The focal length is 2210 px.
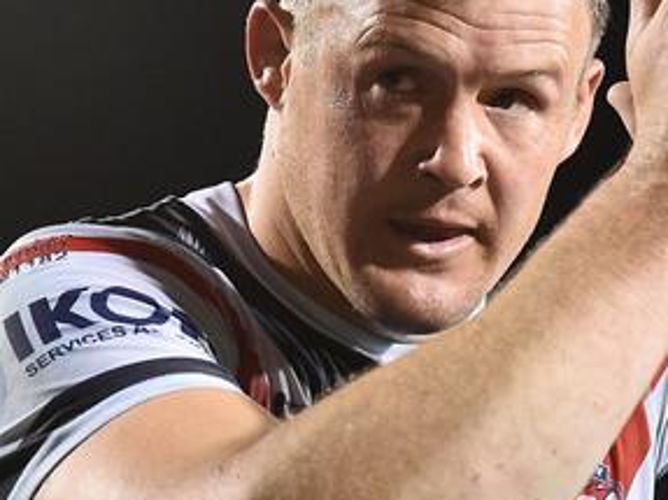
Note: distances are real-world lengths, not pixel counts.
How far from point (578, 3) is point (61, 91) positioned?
12.3 metres

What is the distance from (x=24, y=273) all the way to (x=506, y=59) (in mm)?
437

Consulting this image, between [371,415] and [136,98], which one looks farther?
[136,98]

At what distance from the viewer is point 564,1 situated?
6.30 ft

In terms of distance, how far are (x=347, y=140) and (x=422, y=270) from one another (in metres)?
0.13

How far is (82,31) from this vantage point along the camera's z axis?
13.2 metres

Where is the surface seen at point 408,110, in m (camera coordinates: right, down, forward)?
(0.06, -0.12, 1.85)

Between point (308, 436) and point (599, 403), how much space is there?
7.6 inches

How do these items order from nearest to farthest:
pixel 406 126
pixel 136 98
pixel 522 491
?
pixel 522 491 → pixel 406 126 → pixel 136 98

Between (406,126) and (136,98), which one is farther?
(136,98)

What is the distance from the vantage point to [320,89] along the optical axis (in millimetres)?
1934

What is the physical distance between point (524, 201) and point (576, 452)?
0.47m

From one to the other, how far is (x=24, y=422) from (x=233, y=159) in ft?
31.6

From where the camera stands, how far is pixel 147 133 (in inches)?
502

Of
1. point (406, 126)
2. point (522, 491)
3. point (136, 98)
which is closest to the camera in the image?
point (522, 491)

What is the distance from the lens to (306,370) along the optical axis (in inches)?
76.7

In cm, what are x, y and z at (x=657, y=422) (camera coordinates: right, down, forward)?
(32, 17, 215)

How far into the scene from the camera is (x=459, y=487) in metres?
1.41

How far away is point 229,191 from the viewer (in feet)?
6.90

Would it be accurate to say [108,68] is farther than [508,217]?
Yes

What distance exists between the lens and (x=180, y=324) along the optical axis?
1.76 meters

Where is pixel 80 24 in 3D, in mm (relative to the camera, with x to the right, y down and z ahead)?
(-1507, -1339, 13165)

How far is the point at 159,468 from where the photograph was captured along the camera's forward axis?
4.93 ft
